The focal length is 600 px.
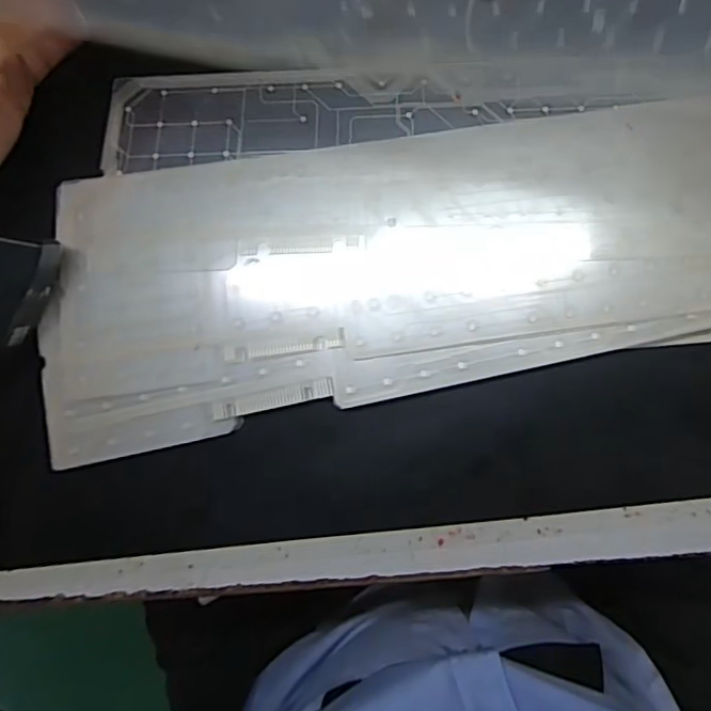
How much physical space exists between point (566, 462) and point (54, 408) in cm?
25.3

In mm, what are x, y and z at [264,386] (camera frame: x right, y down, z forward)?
(-43, 13, 310)

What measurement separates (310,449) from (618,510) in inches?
6.07

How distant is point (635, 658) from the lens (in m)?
0.466

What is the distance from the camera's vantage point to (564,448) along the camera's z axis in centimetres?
29.7

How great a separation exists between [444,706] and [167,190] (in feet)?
1.044

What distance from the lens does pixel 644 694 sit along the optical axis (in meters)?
0.457

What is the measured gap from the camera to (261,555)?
1.057 ft

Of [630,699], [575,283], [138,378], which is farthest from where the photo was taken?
[630,699]

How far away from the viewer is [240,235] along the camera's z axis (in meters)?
0.314

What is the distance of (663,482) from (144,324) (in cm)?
27.1

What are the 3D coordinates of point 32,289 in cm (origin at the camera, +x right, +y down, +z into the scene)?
(-15.0, -3.4, 30.9)

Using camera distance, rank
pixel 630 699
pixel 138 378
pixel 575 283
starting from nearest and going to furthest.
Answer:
pixel 575 283, pixel 138 378, pixel 630 699

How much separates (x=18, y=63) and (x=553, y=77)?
0.900ft

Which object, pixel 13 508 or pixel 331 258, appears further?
pixel 13 508

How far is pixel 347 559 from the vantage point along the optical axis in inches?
12.23

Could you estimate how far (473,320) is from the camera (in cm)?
29.1

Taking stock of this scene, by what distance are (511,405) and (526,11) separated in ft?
0.609

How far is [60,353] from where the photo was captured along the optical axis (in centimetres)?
32.7

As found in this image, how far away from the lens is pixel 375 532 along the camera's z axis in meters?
0.308

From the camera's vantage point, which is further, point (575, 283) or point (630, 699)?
point (630, 699)

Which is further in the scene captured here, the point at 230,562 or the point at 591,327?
the point at 230,562

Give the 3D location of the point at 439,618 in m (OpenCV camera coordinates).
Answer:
(0.064, 0.185, 0.457)
